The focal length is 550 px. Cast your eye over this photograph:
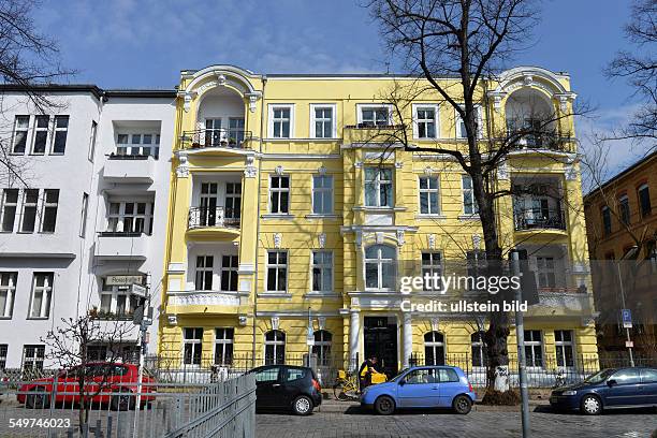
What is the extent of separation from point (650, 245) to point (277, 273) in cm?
2162

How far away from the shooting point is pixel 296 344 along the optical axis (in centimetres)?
2681

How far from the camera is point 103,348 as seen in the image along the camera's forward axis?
86.0 feet

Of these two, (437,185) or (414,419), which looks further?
(437,185)

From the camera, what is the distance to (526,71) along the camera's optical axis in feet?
97.1

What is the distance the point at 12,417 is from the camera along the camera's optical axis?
28.0 feet

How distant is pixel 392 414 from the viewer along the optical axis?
1747 cm

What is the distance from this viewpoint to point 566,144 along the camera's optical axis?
1131 inches

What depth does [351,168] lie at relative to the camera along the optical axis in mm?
28062

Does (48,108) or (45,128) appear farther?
(45,128)

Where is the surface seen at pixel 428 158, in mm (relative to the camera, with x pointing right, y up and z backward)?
(5289, 3196, -28969)

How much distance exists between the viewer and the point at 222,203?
2931 centimetres

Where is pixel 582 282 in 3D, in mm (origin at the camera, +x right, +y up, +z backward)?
(6086, -1531, -13180)

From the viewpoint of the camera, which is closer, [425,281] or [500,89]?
[425,281]

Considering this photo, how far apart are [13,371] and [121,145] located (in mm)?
12390

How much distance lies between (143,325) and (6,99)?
1641cm

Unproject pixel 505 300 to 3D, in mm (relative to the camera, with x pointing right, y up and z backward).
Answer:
(3200, -1468, -9961)

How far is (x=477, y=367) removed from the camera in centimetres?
2622

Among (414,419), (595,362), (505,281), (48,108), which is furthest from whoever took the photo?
(595,362)

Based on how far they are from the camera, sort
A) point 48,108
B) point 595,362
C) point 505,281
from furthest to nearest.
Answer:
point 595,362, point 48,108, point 505,281

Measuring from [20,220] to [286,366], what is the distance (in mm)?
16973

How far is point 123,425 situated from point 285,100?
25219mm

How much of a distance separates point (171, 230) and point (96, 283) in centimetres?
445
